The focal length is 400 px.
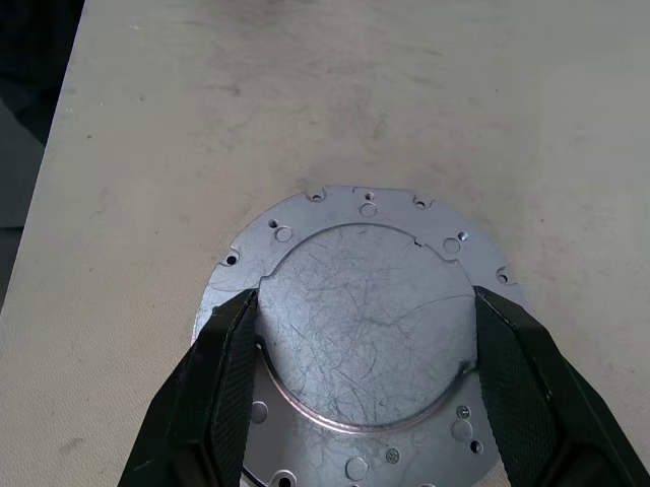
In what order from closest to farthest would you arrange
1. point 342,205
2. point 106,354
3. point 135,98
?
point 342,205 < point 106,354 < point 135,98

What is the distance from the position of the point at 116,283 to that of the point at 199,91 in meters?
0.107

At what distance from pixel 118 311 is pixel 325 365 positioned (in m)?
0.095

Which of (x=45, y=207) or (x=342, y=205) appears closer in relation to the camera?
(x=342, y=205)

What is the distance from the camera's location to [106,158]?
0.612 ft

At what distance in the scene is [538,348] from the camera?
7.6 cm

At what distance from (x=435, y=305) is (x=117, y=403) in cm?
11.0

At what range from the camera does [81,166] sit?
0.185m

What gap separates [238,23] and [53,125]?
114mm

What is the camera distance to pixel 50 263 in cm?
16.2

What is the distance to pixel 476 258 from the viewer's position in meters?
0.109

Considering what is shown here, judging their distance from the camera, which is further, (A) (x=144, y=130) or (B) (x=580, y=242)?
(A) (x=144, y=130)

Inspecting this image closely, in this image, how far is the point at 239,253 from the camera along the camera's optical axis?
11.2cm

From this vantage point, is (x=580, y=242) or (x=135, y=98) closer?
(x=580, y=242)

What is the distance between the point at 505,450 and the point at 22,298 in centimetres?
17.0

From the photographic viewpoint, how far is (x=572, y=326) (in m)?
0.143

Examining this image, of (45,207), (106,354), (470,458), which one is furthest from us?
(45,207)

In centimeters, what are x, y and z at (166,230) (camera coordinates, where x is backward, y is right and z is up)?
(-16.7, -6.3, 0.5)

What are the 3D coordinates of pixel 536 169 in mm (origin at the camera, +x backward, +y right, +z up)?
(-175, 96, 32)

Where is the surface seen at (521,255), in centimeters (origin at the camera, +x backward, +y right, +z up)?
(-15.6, 8.0, -0.5)

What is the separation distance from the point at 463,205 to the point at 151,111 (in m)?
0.156

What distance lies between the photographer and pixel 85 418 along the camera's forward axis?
5.23 inches

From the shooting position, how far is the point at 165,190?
0.177 m
